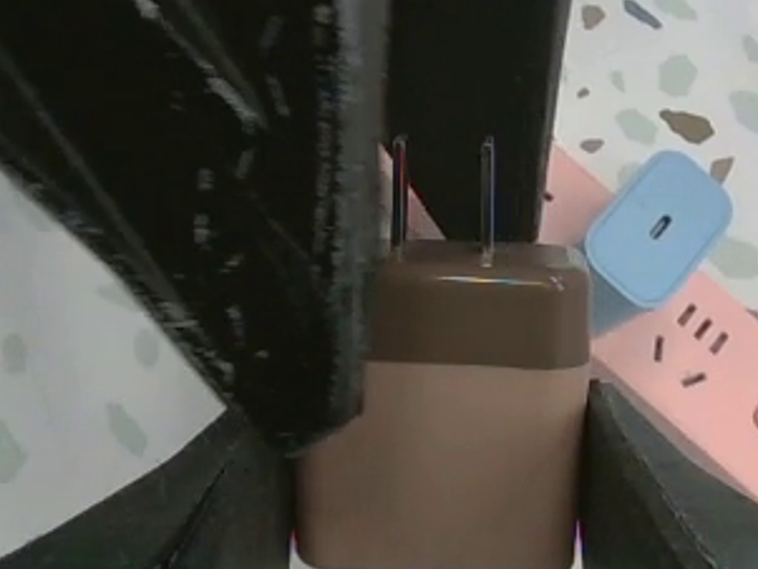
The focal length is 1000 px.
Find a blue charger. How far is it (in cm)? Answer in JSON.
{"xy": [663, 222], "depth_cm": 25.6}
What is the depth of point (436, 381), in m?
0.129
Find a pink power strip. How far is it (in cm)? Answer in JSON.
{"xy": [724, 386], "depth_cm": 29.1}
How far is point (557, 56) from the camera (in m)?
0.169
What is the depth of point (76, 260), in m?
0.286
